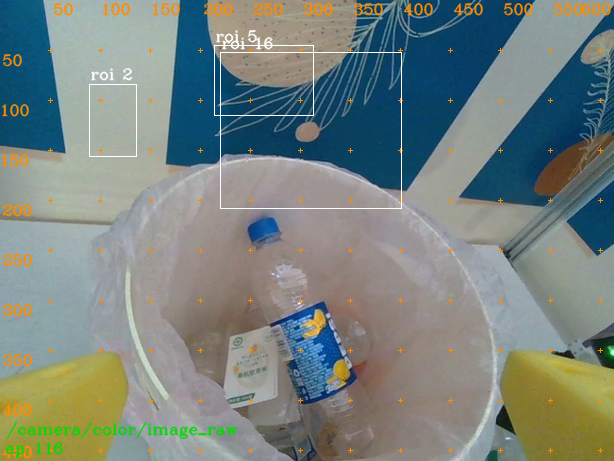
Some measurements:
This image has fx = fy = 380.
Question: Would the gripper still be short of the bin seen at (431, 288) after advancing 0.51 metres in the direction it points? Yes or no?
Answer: No.

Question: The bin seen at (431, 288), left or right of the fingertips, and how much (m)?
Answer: Right 0.107 metres.

